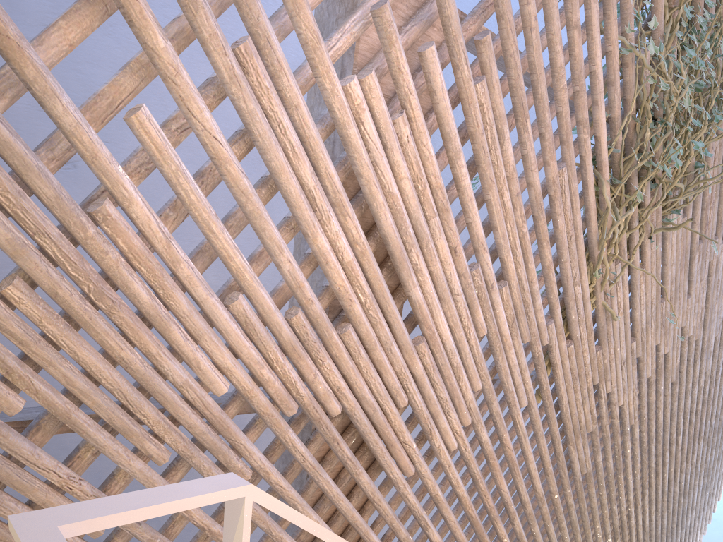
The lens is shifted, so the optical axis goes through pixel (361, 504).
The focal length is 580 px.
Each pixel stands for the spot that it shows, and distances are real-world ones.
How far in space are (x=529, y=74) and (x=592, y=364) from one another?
1.02m

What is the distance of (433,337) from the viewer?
137cm

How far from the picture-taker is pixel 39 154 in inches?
29.6

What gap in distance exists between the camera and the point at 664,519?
151 inches

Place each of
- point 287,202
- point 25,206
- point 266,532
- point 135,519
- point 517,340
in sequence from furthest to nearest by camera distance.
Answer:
point 517,340
point 266,532
point 287,202
point 25,206
point 135,519

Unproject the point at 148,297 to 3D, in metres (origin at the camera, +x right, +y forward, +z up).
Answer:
(-0.31, 0.86, 0.31)

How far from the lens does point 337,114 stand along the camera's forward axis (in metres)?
0.97

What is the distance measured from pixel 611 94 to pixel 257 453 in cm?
137

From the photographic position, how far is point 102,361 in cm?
85

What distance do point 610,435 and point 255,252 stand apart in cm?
209

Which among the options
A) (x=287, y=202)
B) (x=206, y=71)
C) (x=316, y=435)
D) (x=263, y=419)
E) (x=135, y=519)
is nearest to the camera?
(x=135, y=519)

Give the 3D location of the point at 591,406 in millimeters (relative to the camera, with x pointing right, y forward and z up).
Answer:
(878, 2219, 376)

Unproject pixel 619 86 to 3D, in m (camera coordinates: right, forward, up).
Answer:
(0.67, 1.52, 1.09)

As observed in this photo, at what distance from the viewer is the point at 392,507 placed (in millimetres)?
1630

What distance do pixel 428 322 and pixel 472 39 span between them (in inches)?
23.7

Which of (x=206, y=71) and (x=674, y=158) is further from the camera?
(x=206, y=71)

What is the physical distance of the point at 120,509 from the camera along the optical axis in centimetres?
31

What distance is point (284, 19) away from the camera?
904 millimetres

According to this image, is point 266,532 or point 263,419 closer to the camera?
point 263,419

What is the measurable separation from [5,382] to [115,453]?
0.57 ft

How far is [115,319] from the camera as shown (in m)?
0.84

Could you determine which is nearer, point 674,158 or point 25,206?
point 25,206

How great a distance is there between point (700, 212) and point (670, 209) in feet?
1.08
